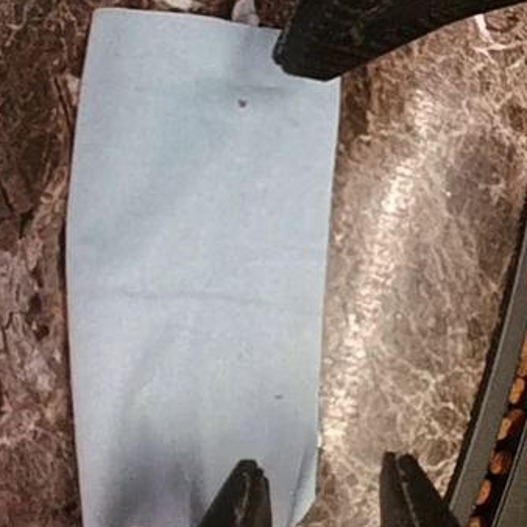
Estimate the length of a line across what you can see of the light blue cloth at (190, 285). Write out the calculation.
Actual size ~ 6.3 cm
Opposite edges: (68, 278), (321, 294)
Size in the image = sqrt((321 - 68)**2 + (294 - 278)**2) = 254 px
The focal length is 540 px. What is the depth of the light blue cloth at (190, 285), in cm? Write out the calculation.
Distance = focal length * actual size / size in the image = 540 * 6.3 / 254 = 13.4 cm
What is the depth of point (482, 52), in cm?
15.7
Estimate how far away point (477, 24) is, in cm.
15.9
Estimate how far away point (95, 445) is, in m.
0.113
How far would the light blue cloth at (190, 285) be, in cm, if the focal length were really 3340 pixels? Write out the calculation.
Distance = focal length * actual size / size in the image = 3340 * 6.3 / 254 = 82.8 cm
